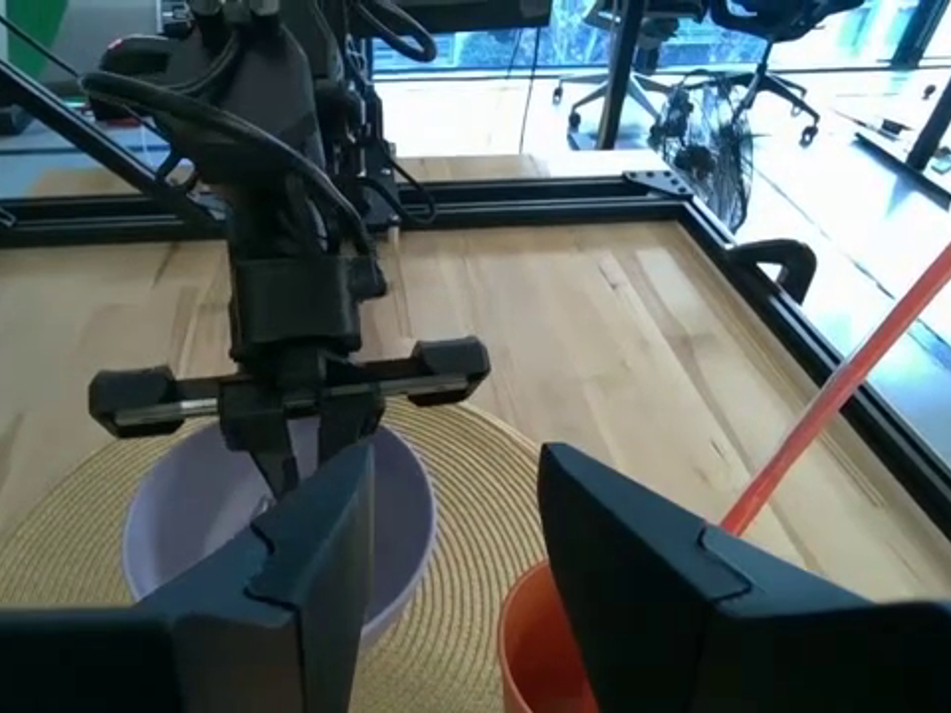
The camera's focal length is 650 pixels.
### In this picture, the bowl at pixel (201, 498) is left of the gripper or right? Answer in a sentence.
To line up with the bowl at pixel (201, 498), the gripper must shift left.

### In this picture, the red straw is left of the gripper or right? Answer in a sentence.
To line up with the red straw, the gripper must shift right.

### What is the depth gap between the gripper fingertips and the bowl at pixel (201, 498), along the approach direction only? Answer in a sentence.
The bowl at pixel (201, 498) lies ahead of the gripper tips, along the gripper axis, by 19.8 centimetres.

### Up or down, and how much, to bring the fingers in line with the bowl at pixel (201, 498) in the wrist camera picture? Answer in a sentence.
Viewed through the wrist-mounted camera, the bowl at pixel (201, 498) is displaced vertically from the gripper's boresight by 13.5 centimetres down.

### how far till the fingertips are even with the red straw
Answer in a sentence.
Depth-wise, along the approach, the red straw lies in front of the fingers by 9.5 centimetres.

